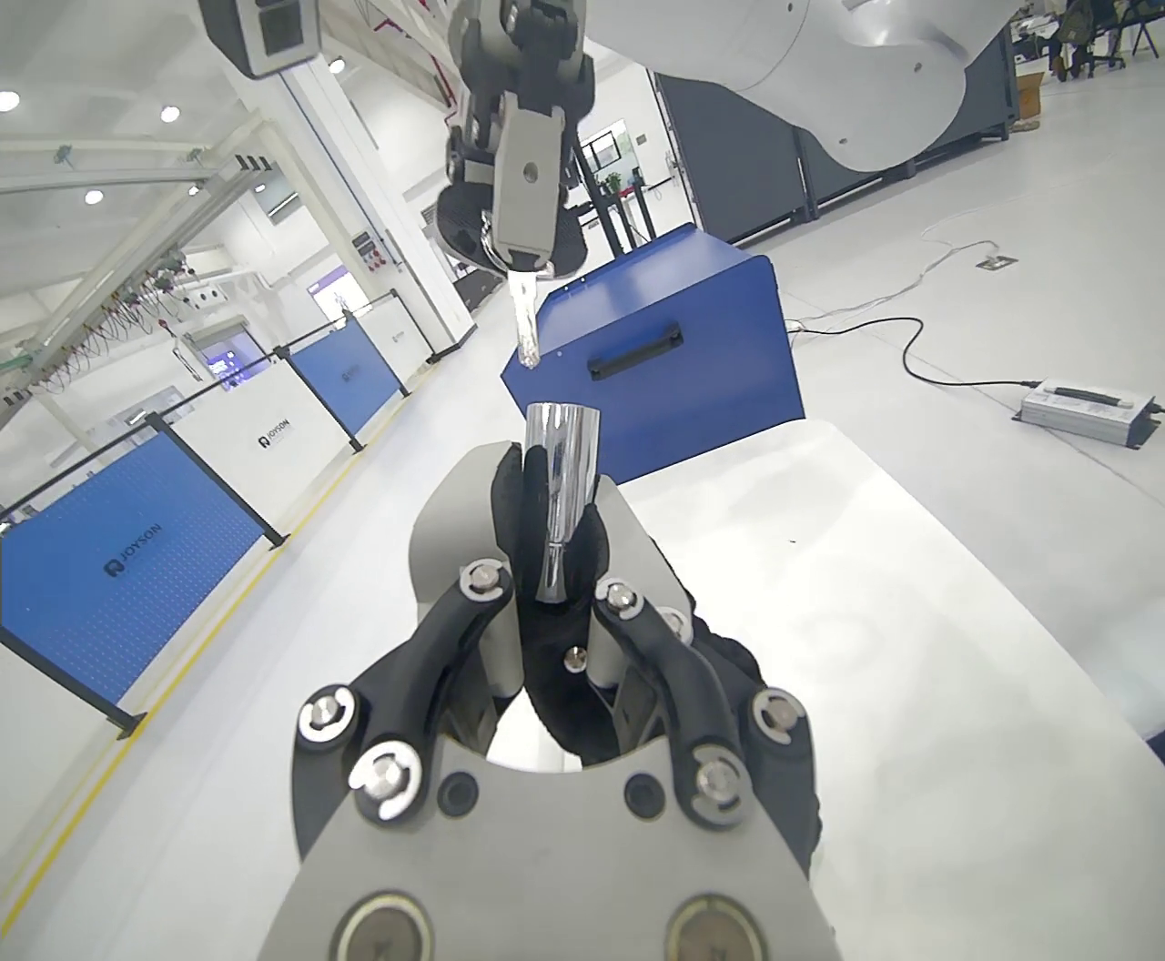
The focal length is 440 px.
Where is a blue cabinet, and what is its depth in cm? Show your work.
Location: (663, 363)
Edges: (516, 404), (780, 308)
Size in pixels = sqrt((780 - 516)^2 + (404 - 308)^2) = 281 px
Physical size ≈ 40.5 cm
Distance = focal length * physical size / size in pixels = 440 * 40.5 / 281 = 63.4 cm
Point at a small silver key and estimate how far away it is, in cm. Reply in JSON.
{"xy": [525, 321], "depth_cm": 16.6}
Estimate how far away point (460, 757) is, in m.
0.06
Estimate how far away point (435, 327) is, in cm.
635.1
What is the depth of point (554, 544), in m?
0.10
